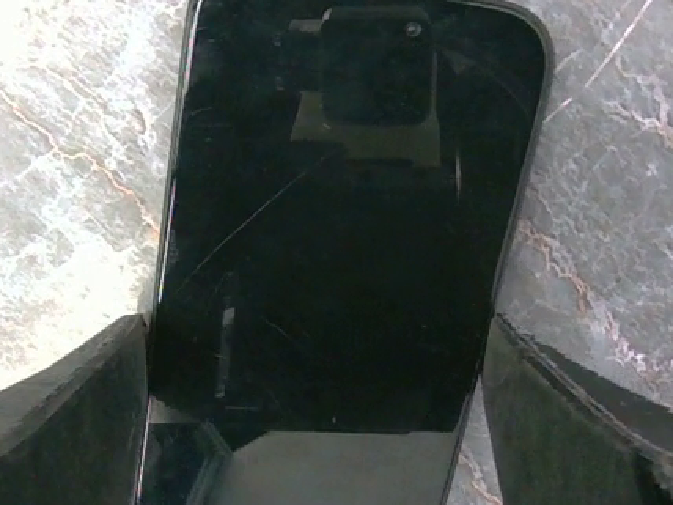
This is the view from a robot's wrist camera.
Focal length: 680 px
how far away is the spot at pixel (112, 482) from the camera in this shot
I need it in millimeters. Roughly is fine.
~116 mm

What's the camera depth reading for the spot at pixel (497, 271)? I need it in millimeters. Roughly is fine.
~144 mm

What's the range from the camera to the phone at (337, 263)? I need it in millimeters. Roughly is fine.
~142 mm

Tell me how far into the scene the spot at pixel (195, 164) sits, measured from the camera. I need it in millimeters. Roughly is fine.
~135 mm

